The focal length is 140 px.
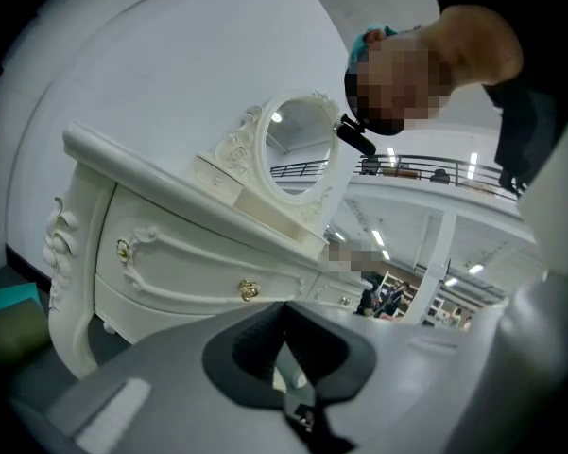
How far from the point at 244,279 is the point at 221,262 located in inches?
1.92

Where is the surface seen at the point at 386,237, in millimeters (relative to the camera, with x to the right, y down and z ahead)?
(3287, 330, 4046)

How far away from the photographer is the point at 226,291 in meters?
0.174

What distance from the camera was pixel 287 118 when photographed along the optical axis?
595 mm

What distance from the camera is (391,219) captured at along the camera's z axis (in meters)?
3.226

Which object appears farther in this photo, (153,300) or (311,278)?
(311,278)

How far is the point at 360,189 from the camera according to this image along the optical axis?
2806 millimetres

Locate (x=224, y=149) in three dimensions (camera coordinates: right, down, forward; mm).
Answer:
(-211, -279, 454)

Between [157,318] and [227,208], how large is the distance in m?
0.164

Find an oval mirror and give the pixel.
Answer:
[296, 145]

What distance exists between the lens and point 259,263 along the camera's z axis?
20.0 centimetres

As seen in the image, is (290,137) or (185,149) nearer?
(185,149)

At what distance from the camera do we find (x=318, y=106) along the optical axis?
65.9cm

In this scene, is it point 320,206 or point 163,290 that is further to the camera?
point 320,206

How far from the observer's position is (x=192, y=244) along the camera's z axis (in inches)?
5.17

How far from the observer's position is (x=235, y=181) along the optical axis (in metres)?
0.406

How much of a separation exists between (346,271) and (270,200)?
41.6 centimetres

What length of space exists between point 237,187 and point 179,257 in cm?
33.3
